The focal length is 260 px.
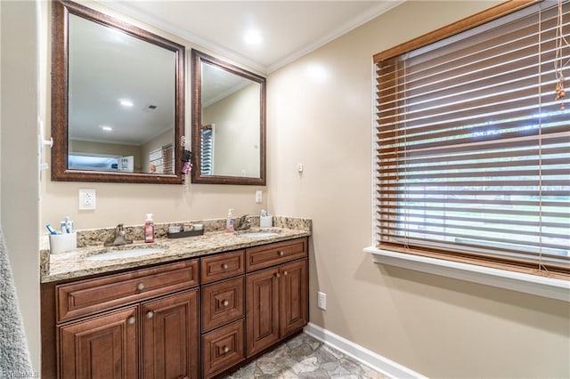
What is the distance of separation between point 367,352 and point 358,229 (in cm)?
86

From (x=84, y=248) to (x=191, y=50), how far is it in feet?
5.34

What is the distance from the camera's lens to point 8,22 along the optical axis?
61 centimetres

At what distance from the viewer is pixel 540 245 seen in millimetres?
1200

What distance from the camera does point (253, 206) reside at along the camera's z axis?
249 cm

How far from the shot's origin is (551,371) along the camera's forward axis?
3.83 feet

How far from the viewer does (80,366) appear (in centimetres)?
111

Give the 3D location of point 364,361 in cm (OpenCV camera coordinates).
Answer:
(56, 121, 180)

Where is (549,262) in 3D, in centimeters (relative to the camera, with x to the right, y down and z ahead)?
(122, 34, 118)

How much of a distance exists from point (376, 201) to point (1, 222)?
1.76m

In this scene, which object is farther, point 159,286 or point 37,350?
point 159,286

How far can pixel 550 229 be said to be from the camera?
3.85ft

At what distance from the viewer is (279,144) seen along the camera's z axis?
2.48 meters

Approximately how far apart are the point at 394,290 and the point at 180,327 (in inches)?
52.3

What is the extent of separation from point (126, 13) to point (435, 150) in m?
2.21

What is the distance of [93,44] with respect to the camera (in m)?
1.61

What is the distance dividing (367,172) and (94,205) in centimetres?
182

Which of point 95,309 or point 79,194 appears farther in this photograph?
point 79,194

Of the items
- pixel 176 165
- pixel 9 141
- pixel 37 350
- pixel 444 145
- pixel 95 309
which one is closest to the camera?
pixel 9 141

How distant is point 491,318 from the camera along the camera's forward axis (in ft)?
4.34

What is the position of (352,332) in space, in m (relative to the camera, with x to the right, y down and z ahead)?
(0.50, 1.06, 1.90)

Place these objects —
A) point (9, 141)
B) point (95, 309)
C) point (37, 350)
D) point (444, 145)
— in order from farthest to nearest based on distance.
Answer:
1. point (444, 145)
2. point (95, 309)
3. point (37, 350)
4. point (9, 141)

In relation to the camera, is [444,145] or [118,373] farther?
[444,145]
